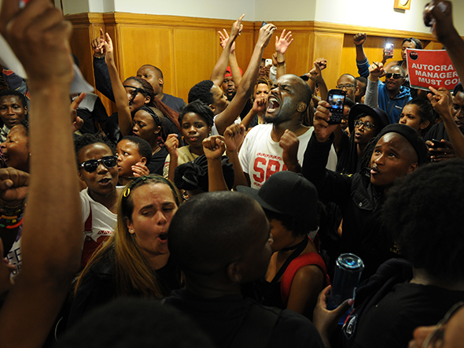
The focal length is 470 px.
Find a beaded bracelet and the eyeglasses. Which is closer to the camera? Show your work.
Beaded bracelet: pixel (6, 216), depth ≈ 109.0 cm
Eyeglasses: pixel (95, 163), depth ≈ 164.4 cm
Depths: 109.0 < 164.4
Closer to the camera: beaded bracelet
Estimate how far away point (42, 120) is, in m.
0.713
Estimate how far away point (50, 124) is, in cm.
71.5
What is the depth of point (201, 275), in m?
0.932
